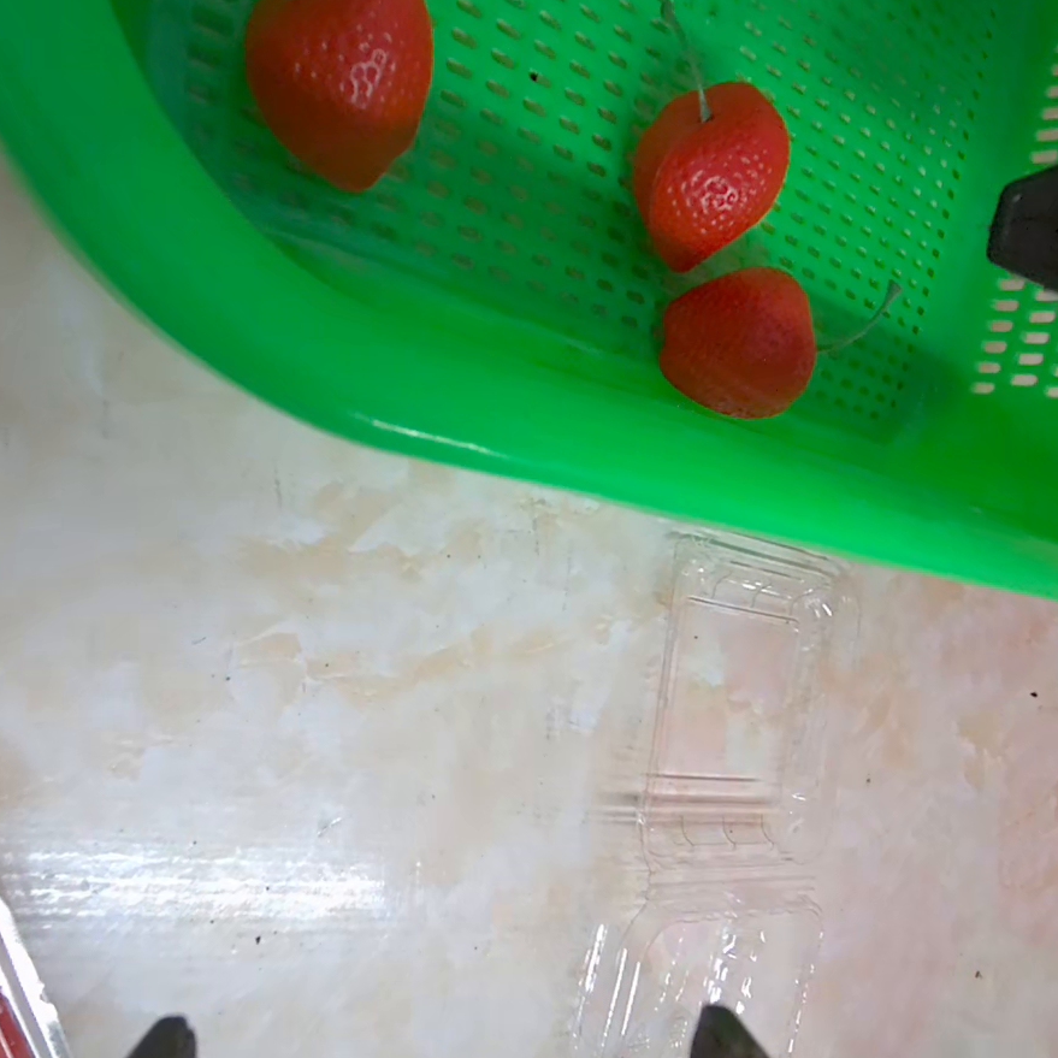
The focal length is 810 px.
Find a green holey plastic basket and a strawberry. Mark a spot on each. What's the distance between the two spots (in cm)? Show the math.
Green holey plastic basket: at (1020, 448), depth ≈ 28.7 cm
Strawberry: at (338, 31), depth ≈ 15.6 cm
Gap across the image ≈ 23.3 cm
Depth gap = 28.7 − 15.6 = 13.1 cm
Straight-line distance = √(gap across the image² + depth gap²) = √(23.3² + 13.1²) = 26.7 cm
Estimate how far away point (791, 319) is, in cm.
21.9
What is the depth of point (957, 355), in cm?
30.6
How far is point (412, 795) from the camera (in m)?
0.239
